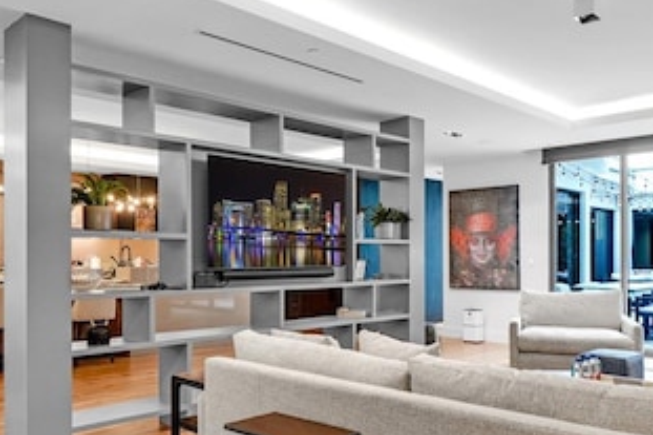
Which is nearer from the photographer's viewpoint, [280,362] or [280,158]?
[280,362]

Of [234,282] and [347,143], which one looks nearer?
[234,282]

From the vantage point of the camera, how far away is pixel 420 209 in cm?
640

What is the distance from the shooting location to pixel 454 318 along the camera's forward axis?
9.42m

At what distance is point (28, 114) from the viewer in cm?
378

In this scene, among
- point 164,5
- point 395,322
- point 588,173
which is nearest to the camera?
point 164,5

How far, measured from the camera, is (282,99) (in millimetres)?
5801

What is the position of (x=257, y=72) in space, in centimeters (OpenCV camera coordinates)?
(-50, -107, 492)

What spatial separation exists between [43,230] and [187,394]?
161cm

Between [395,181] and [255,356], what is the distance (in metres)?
3.73

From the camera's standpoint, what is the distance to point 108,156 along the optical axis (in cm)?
948

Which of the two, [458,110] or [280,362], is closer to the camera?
[280,362]

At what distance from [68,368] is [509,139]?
5.48m

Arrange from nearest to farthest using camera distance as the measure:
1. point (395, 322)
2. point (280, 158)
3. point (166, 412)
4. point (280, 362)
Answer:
point (280, 362)
point (166, 412)
point (280, 158)
point (395, 322)

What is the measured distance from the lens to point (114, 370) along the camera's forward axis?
6.96m

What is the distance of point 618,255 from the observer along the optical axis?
767 centimetres

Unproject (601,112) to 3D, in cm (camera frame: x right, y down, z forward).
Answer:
(295, -112, 668)

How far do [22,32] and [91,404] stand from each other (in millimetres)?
2984

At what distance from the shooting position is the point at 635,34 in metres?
4.40

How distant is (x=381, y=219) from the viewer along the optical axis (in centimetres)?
622

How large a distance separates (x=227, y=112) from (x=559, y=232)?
16.6ft

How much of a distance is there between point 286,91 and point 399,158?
59.0 inches

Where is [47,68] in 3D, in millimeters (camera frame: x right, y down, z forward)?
(-1583, -847, 3898)
